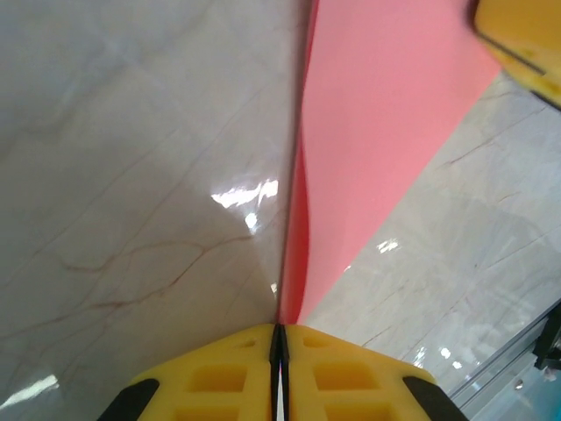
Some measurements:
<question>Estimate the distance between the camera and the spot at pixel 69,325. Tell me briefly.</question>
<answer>I'd say 6.0 cm.</answer>
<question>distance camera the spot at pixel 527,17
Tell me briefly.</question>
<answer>It's roughly 7.3 cm from the lens.</answer>
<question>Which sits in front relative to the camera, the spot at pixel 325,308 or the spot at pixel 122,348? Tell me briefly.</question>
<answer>The spot at pixel 122,348 is closer.</answer>
